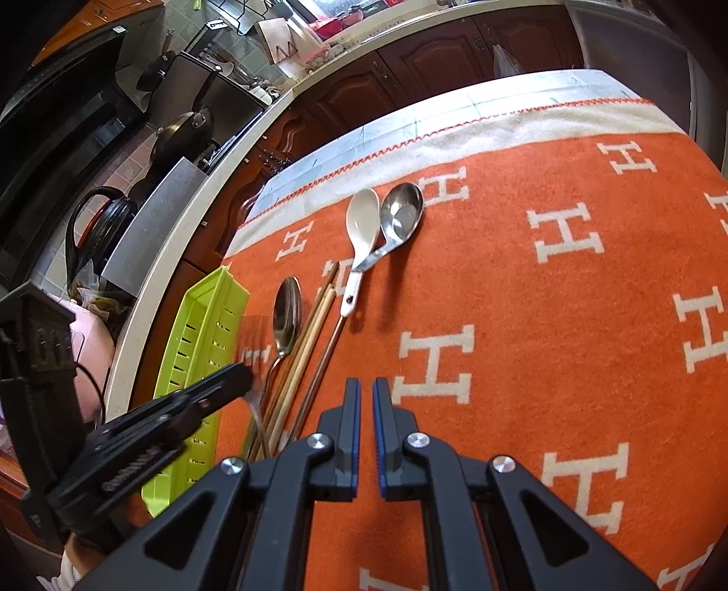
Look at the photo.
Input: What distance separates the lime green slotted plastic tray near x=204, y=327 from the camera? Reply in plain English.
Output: The lime green slotted plastic tray near x=204, y=327 is at a depth of 9.6 in.
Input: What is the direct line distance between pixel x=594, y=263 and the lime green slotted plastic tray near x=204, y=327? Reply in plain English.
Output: In the real scene, pixel x=594, y=263 and the lime green slotted plastic tray near x=204, y=327 are separated by 12.6 in, point to point.
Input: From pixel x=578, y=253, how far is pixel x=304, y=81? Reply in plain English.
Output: The actual distance between pixel x=578, y=253 and pixel x=304, y=81 is close to 42.4 in.
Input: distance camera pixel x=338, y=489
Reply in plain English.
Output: In camera coordinates, pixel x=338, y=489 has a depth of 2.6 in.
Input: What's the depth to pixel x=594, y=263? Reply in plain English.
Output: The z-distance from the camera to pixel x=594, y=263 is 4.6 in.
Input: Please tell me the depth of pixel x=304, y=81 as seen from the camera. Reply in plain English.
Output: Pixel x=304, y=81 has a depth from the camera of 29.0 in.
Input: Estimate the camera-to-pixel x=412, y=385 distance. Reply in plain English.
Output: The distance between the lens and pixel x=412, y=385 is 6.0 in.
